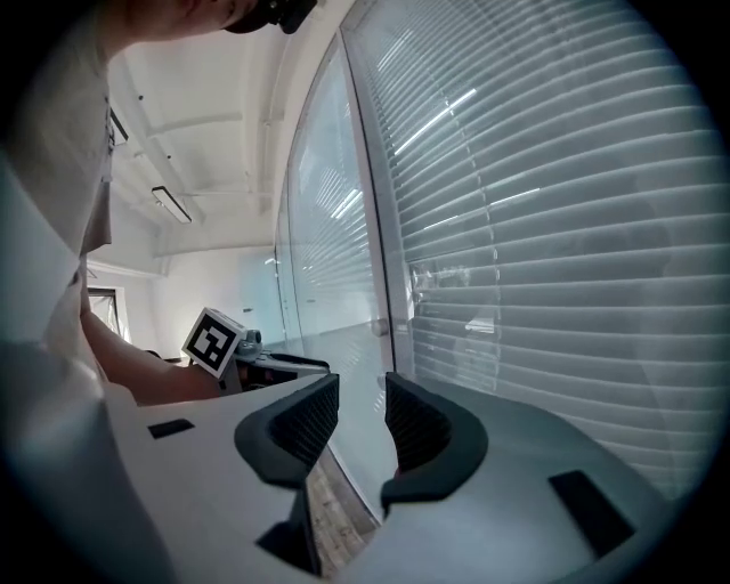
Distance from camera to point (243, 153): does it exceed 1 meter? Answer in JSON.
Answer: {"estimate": true}
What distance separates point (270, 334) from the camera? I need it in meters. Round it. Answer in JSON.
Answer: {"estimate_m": 3.77}
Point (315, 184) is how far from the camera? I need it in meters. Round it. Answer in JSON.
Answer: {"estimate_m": 0.65}
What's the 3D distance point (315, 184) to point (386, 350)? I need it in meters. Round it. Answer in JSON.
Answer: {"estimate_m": 0.70}
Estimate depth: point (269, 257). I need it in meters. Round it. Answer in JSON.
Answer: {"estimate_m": 3.97}
